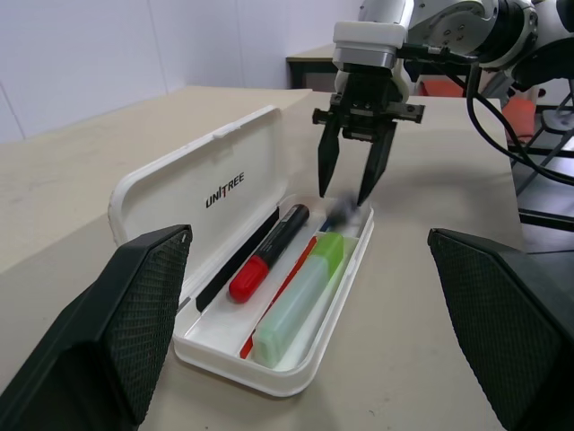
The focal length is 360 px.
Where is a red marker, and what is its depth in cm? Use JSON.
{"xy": [270, 252], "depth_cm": 26.7}
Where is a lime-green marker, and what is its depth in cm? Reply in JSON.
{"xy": [304, 291], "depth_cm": 22.2}
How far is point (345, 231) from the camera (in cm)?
31.2
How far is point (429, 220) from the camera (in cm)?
32.2
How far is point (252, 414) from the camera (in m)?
0.175
